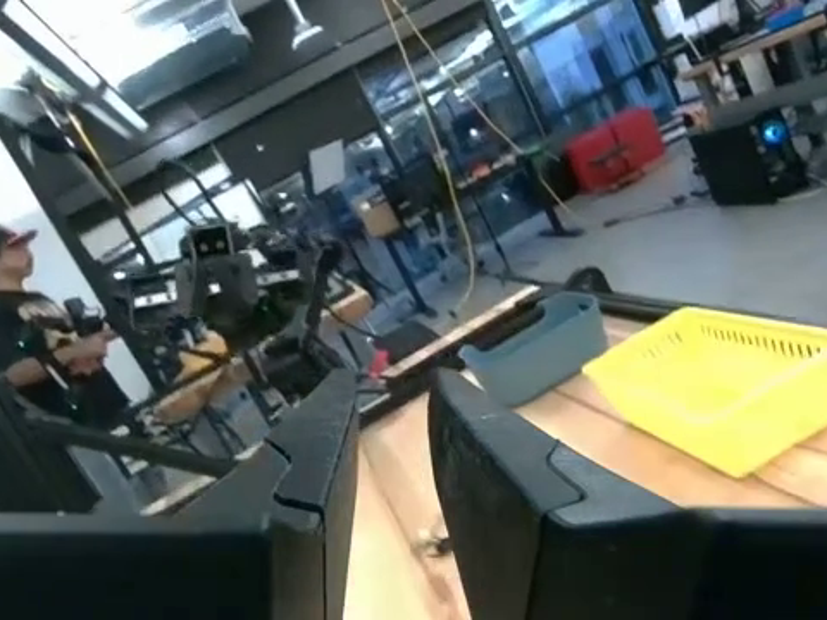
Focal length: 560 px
Distance from the claw tips to the yellow bin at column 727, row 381 is estimated at 438 mm.
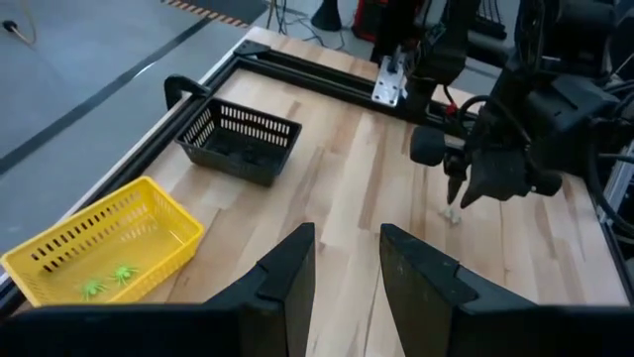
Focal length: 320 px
Distance from the claw tips to the yellow bin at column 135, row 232 is estimated at 375 mm.
